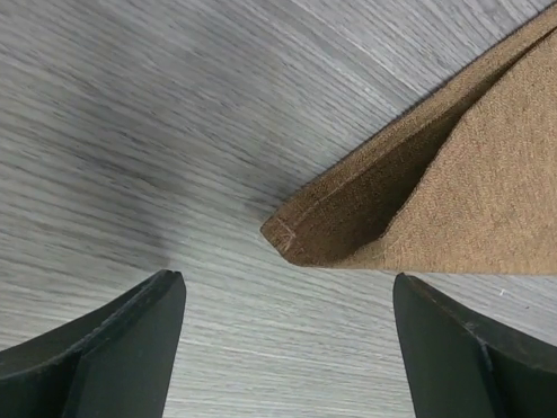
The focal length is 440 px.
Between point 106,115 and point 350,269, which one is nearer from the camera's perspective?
point 106,115

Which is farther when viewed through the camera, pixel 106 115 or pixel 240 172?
pixel 240 172

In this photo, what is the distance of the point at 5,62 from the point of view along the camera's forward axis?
0.392 ft

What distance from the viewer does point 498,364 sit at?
0.242ft

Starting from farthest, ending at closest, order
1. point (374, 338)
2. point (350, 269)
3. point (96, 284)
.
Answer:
point (374, 338) > point (350, 269) > point (96, 284)

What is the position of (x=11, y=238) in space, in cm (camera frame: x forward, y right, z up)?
(13.6, -8.1, -0.9)

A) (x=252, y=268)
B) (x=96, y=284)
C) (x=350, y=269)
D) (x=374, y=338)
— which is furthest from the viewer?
(x=374, y=338)

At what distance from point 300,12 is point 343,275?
10.8cm

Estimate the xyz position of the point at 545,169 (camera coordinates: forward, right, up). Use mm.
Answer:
(218, 135, 20)

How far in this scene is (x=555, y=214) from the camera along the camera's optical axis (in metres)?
0.234

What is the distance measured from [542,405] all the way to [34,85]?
0.136 m

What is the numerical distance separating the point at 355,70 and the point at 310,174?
40 millimetres

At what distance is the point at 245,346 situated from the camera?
0.189 meters

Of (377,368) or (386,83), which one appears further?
(377,368)

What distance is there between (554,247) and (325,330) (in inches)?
5.72

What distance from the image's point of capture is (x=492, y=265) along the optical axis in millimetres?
221

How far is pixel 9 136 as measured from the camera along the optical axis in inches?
4.96

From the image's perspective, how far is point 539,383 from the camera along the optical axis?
0.061 metres

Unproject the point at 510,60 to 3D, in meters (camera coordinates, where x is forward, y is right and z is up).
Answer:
(0.183, 0.097, 0.062)

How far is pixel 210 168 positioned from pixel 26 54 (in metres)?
0.060

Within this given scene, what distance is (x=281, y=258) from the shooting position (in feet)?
0.585

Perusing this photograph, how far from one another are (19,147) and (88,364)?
7.6cm

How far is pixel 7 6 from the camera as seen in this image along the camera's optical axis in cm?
11.5
